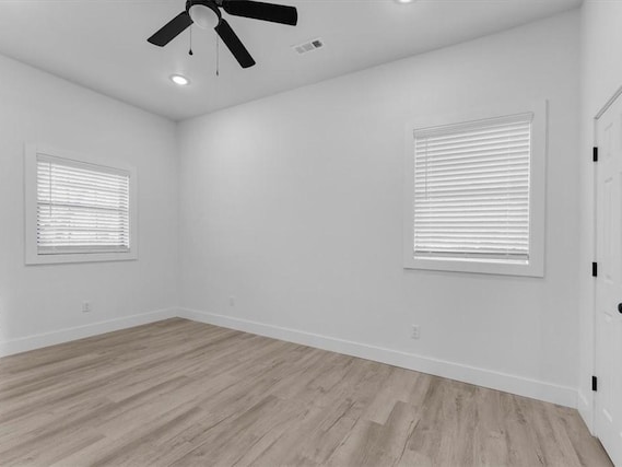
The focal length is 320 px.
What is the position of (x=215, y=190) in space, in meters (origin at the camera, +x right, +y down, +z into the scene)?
(-1.40, -0.63, 4.75)

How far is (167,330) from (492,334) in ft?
13.1

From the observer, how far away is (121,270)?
4.60 m

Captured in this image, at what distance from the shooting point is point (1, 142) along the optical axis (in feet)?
11.5

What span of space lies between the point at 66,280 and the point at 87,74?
2.47m

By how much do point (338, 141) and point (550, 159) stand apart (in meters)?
2.01

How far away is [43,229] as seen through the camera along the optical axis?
3.84 m

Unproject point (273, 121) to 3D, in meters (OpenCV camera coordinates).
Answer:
(-0.47, -1.45, 4.14)

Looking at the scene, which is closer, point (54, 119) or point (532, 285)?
point (532, 285)

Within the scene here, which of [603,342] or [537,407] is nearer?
[603,342]

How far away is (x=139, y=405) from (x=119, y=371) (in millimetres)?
818

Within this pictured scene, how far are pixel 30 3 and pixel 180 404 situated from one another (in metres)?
3.44

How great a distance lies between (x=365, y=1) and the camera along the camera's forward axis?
247cm

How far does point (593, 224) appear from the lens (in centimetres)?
208

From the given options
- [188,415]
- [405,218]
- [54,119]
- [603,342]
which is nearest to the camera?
[603,342]

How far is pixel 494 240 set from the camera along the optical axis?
274 centimetres

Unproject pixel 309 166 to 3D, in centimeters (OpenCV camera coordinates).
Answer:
(-1, -80, 382)

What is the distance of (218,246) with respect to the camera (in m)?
4.73

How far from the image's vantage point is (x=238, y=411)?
94.1 inches

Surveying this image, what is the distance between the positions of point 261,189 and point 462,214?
2.51 meters

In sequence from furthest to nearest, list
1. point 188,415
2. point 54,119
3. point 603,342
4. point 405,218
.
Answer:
1. point 54,119
2. point 405,218
3. point 188,415
4. point 603,342

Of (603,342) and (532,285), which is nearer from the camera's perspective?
(603,342)

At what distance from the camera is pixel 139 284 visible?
15.7 ft
